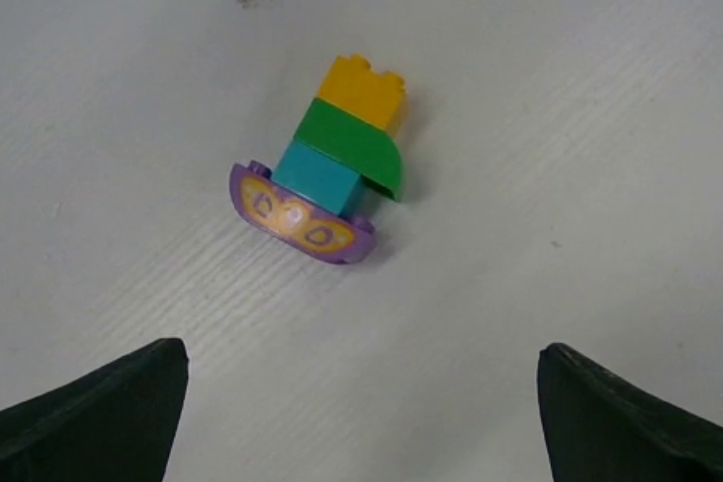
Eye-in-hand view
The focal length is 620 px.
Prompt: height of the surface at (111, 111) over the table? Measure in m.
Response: 0.000

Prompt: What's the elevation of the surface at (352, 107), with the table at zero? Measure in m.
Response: 0.031

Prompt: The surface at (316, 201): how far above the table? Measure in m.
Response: 0.031

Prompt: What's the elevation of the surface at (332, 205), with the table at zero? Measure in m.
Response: 0.031

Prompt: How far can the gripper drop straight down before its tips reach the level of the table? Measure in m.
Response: 0.124

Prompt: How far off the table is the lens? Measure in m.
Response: 0.273

